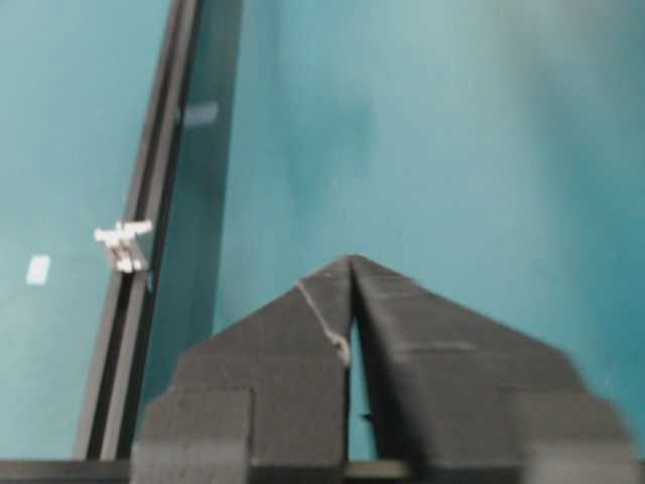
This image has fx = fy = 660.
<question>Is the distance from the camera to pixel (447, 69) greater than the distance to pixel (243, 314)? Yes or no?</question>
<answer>yes</answer>
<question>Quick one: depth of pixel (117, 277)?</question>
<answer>approximately 33.4 centimeters</answer>
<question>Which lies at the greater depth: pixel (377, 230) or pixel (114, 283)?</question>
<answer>pixel (377, 230)</answer>
